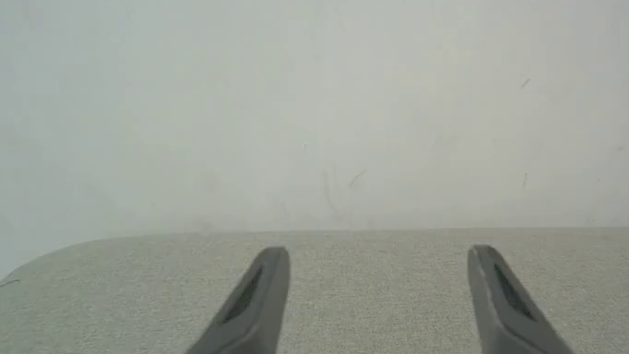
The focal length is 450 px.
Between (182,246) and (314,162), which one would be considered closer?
(182,246)

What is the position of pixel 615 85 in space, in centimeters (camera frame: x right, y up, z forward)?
(36.3, 11.3, 49.8)

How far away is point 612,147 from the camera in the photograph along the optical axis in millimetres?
538

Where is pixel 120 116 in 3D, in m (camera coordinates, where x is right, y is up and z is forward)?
(-0.210, 0.066, 0.544)

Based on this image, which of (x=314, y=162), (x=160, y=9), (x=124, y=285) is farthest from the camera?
(x=314, y=162)

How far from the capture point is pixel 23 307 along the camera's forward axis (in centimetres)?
37.9

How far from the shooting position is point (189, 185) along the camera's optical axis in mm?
585

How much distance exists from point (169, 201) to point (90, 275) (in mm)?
198

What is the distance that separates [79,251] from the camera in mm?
457

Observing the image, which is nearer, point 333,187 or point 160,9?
point 160,9

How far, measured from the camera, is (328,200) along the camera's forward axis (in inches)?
23.25

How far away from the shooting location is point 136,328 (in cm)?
33.7

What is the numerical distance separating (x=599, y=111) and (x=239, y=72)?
432 mm

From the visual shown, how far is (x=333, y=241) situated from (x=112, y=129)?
295mm

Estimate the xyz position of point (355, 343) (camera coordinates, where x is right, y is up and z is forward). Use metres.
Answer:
(0.027, -0.112, 0.300)

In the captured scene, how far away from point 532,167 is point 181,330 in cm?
45.4

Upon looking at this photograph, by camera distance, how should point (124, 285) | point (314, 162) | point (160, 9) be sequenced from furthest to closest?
point (314, 162)
point (160, 9)
point (124, 285)

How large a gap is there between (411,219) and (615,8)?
350 millimetres

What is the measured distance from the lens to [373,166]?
0.564 meters

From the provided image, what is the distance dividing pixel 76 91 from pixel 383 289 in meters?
0.396

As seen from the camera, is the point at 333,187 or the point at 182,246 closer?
the point at 182,246

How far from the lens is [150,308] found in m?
0.355

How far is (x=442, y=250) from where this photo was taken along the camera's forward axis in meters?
0.387
